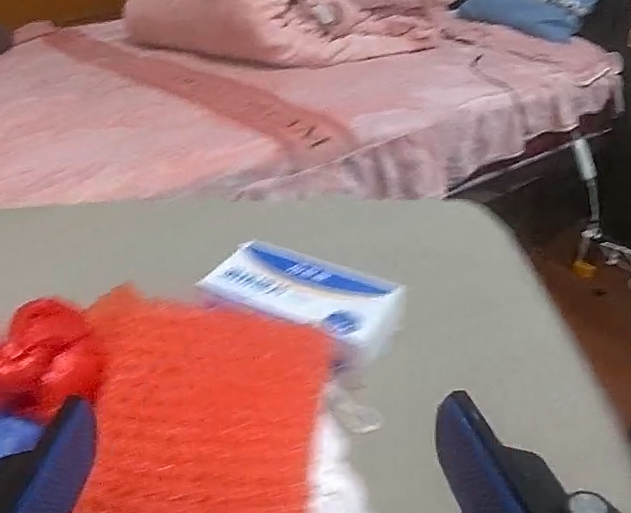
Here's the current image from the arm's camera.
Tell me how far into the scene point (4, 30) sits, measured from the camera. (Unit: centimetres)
approx. 145.4 centimetres
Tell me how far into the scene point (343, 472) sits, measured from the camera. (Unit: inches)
approx. 7.9 inches
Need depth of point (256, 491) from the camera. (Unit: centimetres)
approx. 16.3 centimetres
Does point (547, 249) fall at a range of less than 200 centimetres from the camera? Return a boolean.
true
